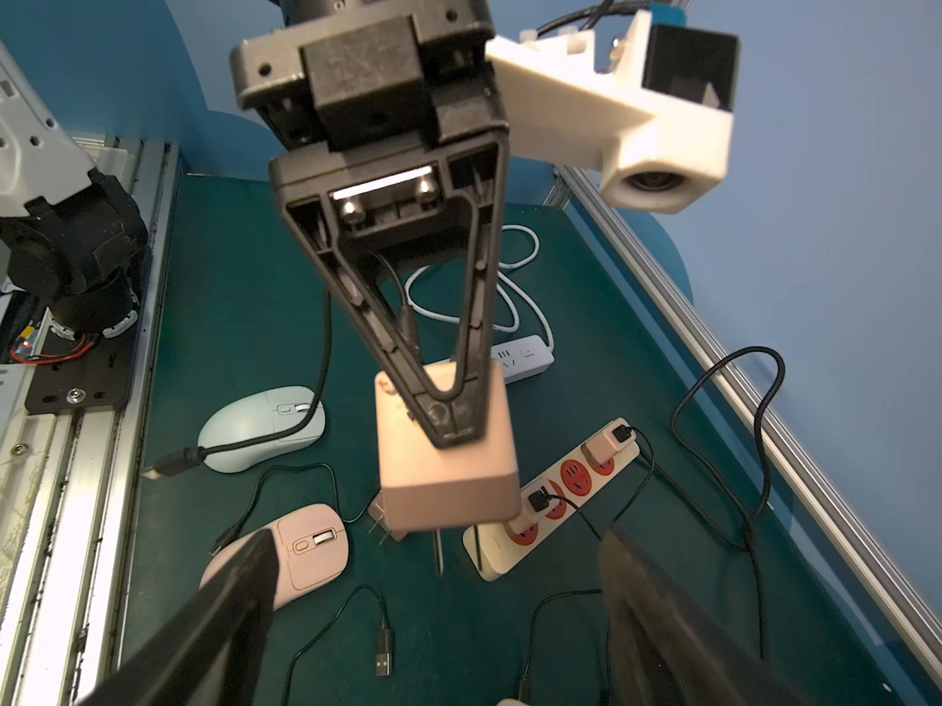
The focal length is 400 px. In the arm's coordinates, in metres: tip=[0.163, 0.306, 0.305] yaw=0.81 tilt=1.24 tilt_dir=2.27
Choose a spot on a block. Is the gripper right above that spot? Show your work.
Block: pixel (446, 478)
Where the gripper would land: (311, 682)
Gap right in the image ≈ 0.005 m
Gap up in the image ≈ 0.021 m
Image right, in the arm's axes = (cos(yaw), sin(yaw)) = (cos(0.81), sin(0.81)) = (0.689, 0.724)
Image up, in the arm's axes = (-sin(yaw), cos(yaw)) = (-0.724, 0.689)
Move = gap right · image right + gap up · image up = 0.005 · (0.689, 0.724) + 0.021 · (-0.724, 0.689) = (-0.012, 0.018) m
New position = tip + move = (0.163, 0.306) + (-0.012, 0.018) = (0.151, 0.324) m
Length of the move = √((-0.012)² + 0.018²) = 0.022 m
Lined up (within 0.02 m)? 0.022 ≥ 0.02, so no
